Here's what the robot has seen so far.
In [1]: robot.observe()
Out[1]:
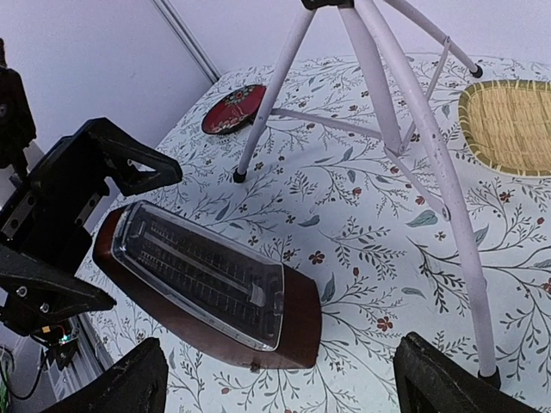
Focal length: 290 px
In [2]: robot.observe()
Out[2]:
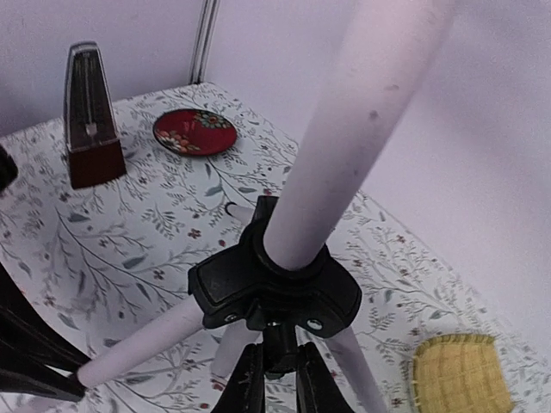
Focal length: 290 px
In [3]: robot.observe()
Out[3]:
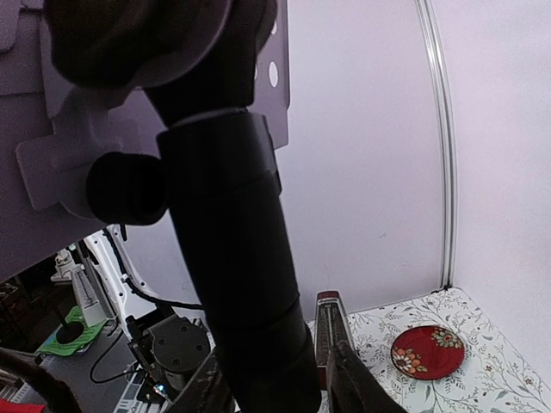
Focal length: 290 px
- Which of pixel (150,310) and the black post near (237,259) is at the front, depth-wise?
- The black post near (237,259)
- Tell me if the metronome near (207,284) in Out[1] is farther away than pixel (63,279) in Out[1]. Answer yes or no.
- Yes
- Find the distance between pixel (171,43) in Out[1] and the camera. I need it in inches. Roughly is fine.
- 28in
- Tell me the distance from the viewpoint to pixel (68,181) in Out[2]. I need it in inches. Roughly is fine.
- 15in
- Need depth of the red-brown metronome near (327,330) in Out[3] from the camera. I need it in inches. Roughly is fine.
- 19in
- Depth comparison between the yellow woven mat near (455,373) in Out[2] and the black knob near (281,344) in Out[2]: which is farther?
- The yellow woven mat
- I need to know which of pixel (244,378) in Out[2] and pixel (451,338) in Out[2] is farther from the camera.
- Pixel (451,338) in Out[2]
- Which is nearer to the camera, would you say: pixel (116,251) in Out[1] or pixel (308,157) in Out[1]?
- Pixel (116,251) in Out[1]
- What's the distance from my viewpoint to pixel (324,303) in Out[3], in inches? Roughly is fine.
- 19in
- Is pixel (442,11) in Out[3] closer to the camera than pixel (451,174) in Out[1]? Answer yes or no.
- No
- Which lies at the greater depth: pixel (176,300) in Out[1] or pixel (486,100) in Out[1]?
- Pixel (486,100) in Out[1]
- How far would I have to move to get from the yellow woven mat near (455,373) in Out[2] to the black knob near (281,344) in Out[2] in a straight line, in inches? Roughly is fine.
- 16in
